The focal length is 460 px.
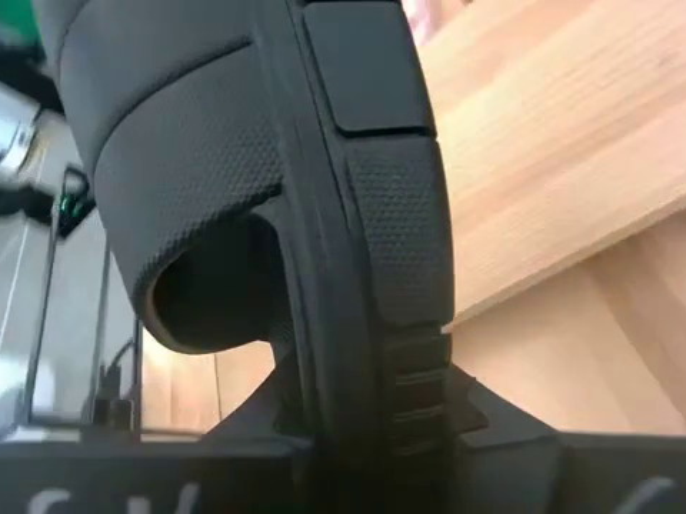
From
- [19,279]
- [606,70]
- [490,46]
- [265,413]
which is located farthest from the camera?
[19,279]

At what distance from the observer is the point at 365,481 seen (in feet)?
0.219

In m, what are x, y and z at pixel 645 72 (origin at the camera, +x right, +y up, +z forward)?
(0.148, 0.091, 0.237)

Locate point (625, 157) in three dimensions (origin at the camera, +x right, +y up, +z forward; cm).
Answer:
(13.3, 4.7, 22.8)

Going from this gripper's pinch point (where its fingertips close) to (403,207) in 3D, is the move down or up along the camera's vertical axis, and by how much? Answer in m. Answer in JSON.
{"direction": "up", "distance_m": 0.027}

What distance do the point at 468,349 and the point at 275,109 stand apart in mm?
249

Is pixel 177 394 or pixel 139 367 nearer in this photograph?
pixel 177 394

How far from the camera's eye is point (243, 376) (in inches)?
13.32

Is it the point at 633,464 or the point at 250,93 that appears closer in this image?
the point at 633,464

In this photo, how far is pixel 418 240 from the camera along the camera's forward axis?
71 millimetres

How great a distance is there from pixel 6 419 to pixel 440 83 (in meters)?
1.100

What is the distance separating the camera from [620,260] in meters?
0.255

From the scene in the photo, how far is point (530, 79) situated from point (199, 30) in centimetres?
24.8

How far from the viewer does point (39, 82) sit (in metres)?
0.598

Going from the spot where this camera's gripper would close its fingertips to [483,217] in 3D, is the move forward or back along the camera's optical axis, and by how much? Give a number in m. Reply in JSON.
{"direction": "forward", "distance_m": 0.153}

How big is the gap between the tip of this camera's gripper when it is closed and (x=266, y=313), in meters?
0.044

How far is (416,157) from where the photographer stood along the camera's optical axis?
0.239 ft

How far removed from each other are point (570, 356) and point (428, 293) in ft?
0.716

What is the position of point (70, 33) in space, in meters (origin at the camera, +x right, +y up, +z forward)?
(-0.055, 0.045, 0.091)

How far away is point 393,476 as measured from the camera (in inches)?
2.66

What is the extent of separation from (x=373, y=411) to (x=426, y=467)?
0.041ft

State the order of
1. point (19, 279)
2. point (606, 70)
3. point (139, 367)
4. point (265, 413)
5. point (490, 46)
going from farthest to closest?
point (19, 279) > point (139, 367) > point (490, 46) > point (606, 70) > point (265, 413)

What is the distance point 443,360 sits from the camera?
0.070 metres

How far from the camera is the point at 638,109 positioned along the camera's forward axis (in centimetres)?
23.3

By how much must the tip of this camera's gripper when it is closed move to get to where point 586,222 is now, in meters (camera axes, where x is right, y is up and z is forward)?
(0.112, 0.036, 0.118)

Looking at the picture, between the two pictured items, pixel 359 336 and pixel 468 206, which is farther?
pixel 468 206
